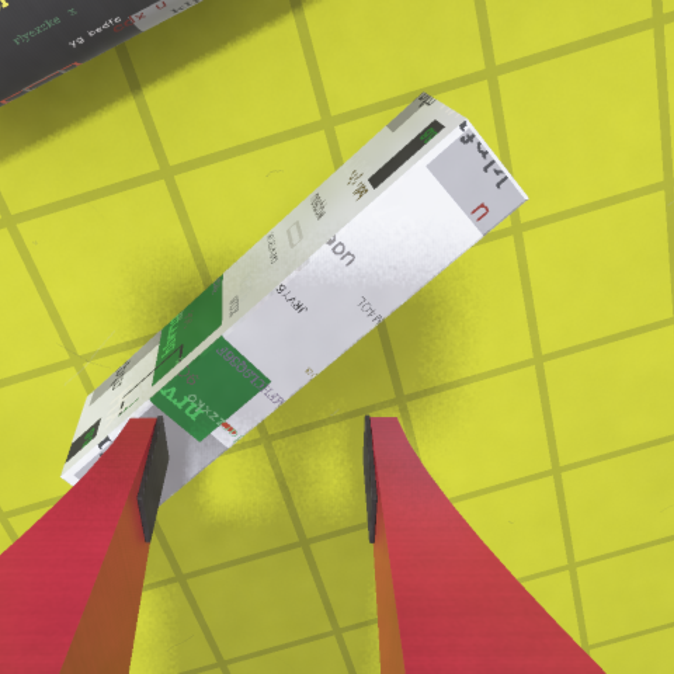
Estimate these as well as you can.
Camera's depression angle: 63 degrees
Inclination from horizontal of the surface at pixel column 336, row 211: 90 degrees
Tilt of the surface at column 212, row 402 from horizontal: 0 degrees
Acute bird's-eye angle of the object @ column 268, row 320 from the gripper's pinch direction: 42 degrees
